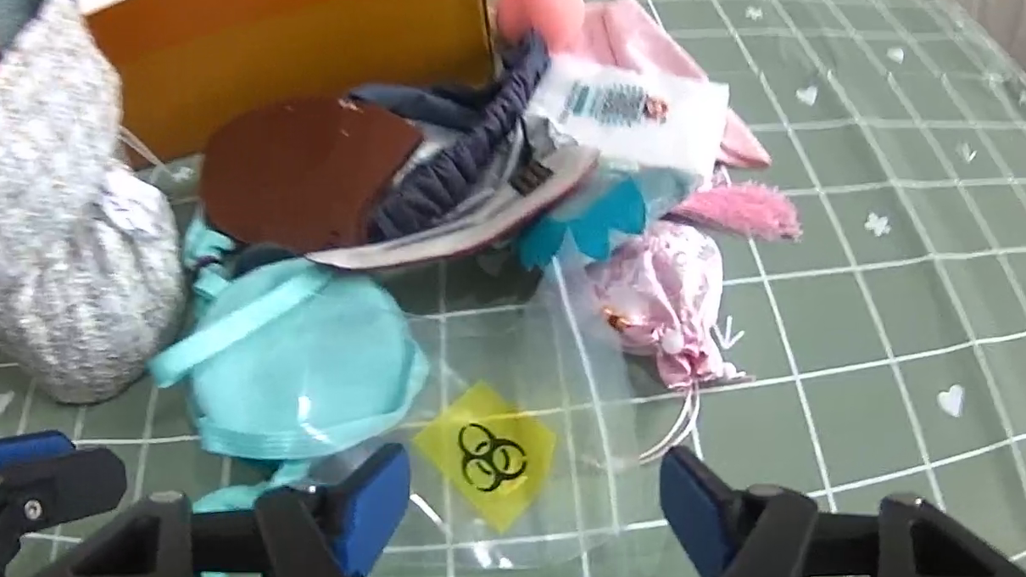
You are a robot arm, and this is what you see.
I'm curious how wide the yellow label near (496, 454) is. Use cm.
4.6 centimeters
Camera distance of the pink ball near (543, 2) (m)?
Around 0.329 meters.
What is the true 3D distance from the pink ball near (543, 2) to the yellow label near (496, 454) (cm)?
Approximately 24.8 centimeters.
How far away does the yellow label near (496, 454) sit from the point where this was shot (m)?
Roughly 0.226 meters from the viewpoint.
